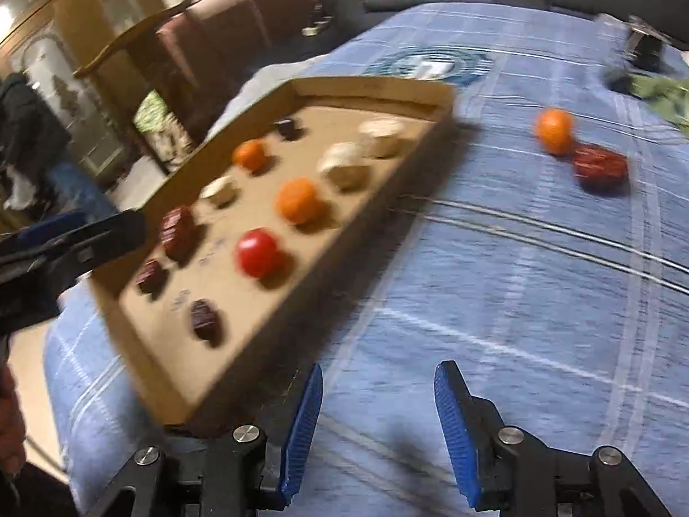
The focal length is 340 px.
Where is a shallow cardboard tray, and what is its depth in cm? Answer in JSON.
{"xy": [321, 271], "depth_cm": 18.0}
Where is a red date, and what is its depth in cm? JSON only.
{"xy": [600, 165], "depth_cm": 17.6}
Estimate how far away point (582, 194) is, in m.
0.19
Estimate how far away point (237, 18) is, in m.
1.02
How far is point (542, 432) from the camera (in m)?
0.13
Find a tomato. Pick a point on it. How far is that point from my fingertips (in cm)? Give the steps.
Where the fingertips would meet: at (376, 375), depth ≈ 12.9 cm
Tomato: at (257, 252), depth ≈ 19.3 cm
Forward = object depth − fingertip depth = 19.3 − 12.9 = 6.4 cm
Right of the fingertips ≈ -6.9 cm
Down from the fingertips ≈ -5.3 cm
Straight-line distance = √(forward² + right² + down²) = √(6.4² + (-6.9)² + (-5.3)²) = 10.8 cm
